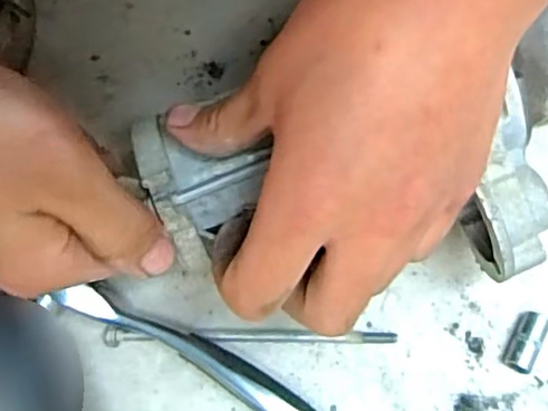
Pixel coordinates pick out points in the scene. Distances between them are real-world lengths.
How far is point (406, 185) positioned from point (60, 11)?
0.847 ft

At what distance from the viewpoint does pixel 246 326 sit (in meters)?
0.302

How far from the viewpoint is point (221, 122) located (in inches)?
9.35

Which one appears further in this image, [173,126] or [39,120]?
[173,126]

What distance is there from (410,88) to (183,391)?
17.5cm

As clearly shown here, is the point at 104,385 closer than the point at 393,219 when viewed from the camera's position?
No

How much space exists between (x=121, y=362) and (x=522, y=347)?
173mm

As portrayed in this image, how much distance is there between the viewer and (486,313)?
0.978ft

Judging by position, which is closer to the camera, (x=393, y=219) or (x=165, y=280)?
(x=393, y=219)

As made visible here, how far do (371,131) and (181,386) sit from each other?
162mm

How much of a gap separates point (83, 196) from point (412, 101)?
10.6 centimetres

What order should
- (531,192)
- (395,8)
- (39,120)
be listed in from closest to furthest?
(395,8) < (39,120) < (531,192)

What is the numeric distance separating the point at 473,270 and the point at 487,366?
0.044 metres

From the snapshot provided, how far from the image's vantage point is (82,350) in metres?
0.305

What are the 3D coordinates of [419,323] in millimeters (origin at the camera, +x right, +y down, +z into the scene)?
(66, 53, 300)

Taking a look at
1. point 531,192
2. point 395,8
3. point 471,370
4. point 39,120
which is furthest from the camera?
point 471,370

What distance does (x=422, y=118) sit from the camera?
0.189m

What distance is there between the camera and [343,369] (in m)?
0.295

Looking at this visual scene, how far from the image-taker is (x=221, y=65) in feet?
1.174

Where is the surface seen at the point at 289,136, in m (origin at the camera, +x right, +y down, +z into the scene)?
(0.005, -0.020, 0.198)

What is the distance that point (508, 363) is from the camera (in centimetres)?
28.4

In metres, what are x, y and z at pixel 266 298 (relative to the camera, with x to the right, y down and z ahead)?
(-0.002, 0.029, 0.210)

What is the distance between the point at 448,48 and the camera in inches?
7.30
